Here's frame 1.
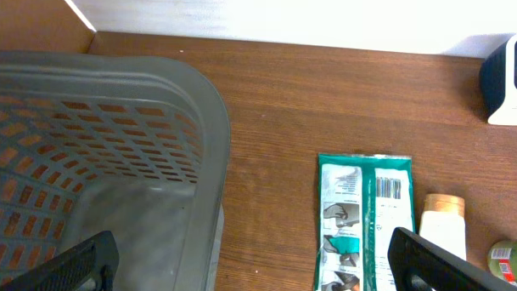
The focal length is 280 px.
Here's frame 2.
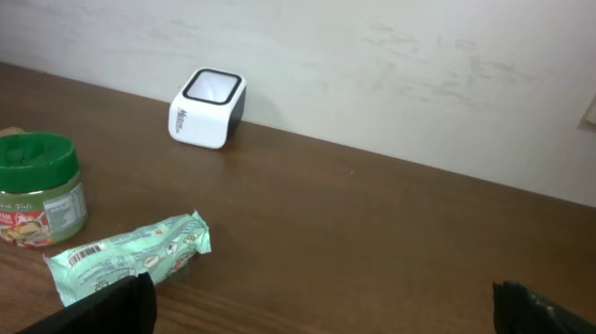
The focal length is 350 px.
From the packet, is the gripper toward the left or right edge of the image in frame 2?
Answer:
right
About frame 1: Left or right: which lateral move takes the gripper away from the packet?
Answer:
left
